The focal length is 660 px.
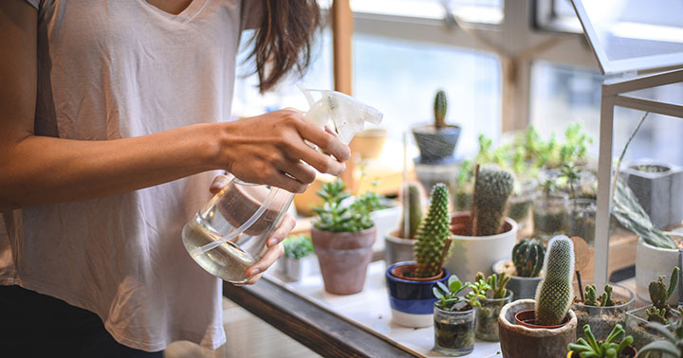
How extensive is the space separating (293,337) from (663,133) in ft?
2.21

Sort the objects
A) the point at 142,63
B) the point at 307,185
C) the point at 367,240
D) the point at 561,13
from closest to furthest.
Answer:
the point at 307,185 → the point at 142,63 → the point at 367,240 → the point at 561,13

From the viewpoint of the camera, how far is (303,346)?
3.38ft

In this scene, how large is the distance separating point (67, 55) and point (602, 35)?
690mm

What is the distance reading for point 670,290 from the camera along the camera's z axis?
2.51 feet

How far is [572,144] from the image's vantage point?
1.44m

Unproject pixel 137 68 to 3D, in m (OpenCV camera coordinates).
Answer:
(-0.25, -0.14, 0.81)

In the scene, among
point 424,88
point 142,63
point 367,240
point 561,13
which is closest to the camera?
point 142,63

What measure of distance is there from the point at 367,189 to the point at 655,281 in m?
0.72

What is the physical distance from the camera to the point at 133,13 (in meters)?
0.78

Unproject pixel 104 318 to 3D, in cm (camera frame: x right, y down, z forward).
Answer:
(-31, 18, 86)

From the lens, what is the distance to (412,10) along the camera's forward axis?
2.53m

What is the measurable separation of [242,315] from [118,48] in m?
0.57

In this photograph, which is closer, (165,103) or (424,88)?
(165,103)

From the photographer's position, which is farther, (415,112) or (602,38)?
(415,112)

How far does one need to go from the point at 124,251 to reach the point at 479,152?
925 millimetres

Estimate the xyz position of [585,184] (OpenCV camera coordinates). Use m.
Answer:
(0.41, 0.01, 1.12)

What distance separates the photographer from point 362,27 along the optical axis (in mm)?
2629

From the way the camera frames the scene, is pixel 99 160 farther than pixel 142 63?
No

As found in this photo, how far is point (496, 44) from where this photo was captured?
2424 millimetres

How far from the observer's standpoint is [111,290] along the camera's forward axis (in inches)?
33.7

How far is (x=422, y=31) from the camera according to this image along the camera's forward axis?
2.58 metres

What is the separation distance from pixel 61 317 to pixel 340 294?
1.47 feet
